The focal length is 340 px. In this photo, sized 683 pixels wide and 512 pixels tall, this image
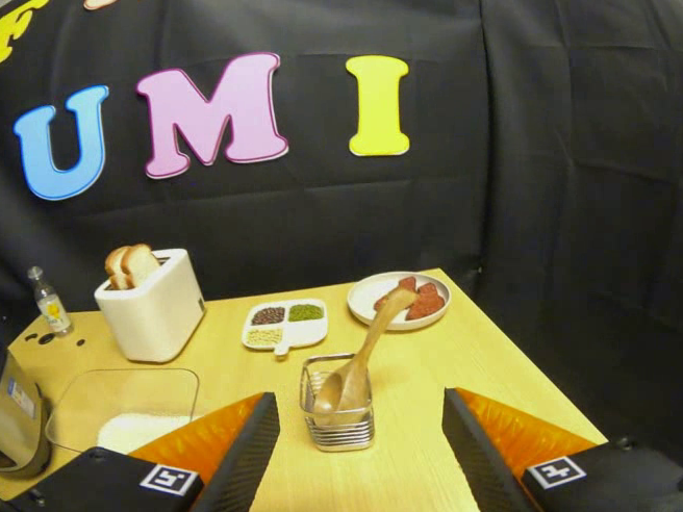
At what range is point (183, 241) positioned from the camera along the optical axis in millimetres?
780

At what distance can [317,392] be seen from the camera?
0.367m

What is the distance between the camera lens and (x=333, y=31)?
692mm

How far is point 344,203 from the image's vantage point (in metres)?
0.864

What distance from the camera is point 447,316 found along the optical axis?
1.980 feet

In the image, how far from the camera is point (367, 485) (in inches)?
11.05

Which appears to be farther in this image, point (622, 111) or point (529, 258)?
point (529, 258)

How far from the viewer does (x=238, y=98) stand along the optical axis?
2.286ft

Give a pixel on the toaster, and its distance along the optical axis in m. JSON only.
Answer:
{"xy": [152, 316], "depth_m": 0.496}

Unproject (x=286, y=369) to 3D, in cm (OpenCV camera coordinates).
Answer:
(-8.8, 20.7, 50.2)

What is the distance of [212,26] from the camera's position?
0.597 metres

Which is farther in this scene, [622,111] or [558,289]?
[558,289]

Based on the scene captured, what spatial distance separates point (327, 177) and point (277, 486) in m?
0.754

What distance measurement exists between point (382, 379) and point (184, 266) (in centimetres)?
45.4

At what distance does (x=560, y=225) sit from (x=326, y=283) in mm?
697

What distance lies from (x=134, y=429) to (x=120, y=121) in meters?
0.747

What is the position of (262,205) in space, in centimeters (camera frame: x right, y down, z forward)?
(-19.6, -14.2, 80.8)

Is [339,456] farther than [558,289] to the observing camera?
No
